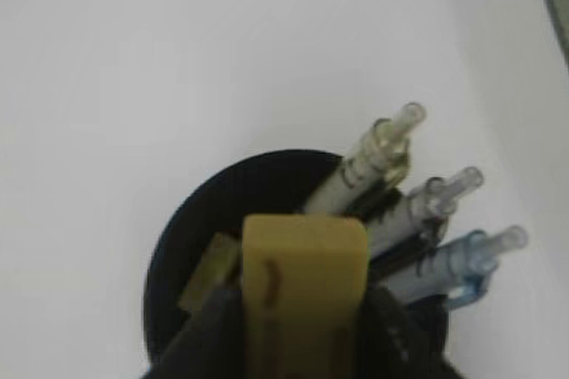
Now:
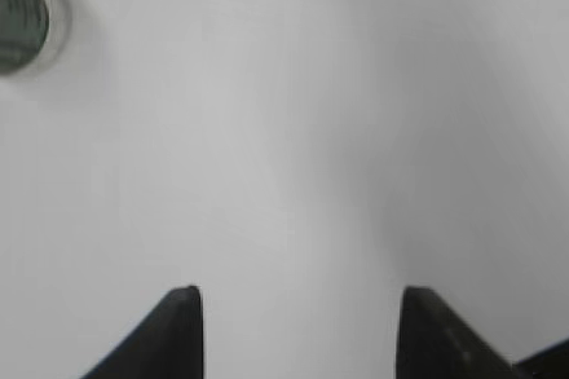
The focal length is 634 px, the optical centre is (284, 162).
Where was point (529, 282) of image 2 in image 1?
out of view
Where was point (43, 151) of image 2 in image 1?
out of view
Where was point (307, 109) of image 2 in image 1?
out of view
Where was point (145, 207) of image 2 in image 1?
out of view
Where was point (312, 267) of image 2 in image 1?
out of view
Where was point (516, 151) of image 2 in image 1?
out of view
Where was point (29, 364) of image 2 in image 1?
out of view
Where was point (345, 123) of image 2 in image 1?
out of view
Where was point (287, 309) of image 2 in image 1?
out of view
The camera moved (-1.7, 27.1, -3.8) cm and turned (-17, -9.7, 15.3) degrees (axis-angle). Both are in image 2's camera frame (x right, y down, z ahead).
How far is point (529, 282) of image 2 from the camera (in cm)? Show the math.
Same point in image 1: out of view, so can't triangulate
Estimated depth ≈ 32.5 cm
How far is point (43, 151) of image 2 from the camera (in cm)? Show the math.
Same point in image 1: out of view, so can't triangulate
Estimated depth ≈ 34.7 cm
